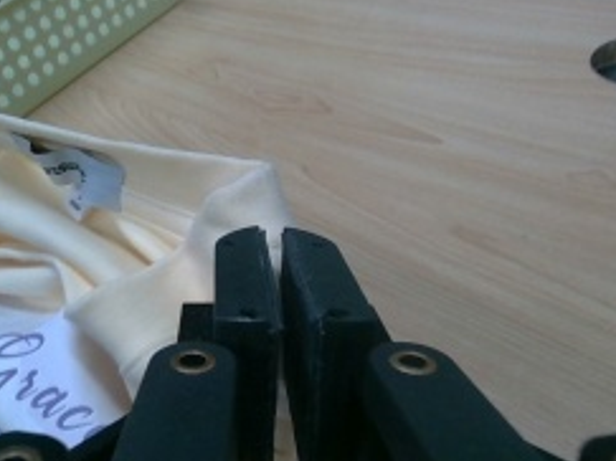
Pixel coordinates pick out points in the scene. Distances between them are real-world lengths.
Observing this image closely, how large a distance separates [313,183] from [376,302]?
8.5cm

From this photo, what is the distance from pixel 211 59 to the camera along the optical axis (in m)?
0.414

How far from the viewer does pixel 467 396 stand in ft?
0.214

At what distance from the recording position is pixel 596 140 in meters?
0.293

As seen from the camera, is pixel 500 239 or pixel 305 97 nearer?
pixel 500 239

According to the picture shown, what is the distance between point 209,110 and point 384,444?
32.7 centimetres

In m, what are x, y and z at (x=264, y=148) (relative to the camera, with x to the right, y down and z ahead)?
(-0.027, -0.049, 0.332)

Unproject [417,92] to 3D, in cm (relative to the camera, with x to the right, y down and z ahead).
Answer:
(6.3, -8.3, 34.3)

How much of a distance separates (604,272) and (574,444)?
7.6cm

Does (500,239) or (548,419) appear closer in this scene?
(548,419)

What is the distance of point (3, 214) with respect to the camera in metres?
0.178

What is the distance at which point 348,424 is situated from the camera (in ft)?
0.257

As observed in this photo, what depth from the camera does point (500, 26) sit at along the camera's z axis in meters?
0.375

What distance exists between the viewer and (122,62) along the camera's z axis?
0.438 meters

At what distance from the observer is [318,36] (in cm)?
40.8

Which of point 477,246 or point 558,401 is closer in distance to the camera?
point 558,401

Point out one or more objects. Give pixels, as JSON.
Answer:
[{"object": "lettering", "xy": [31, 378]}, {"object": "cloth", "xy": [183, 277]}]

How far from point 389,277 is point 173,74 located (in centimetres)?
24.9
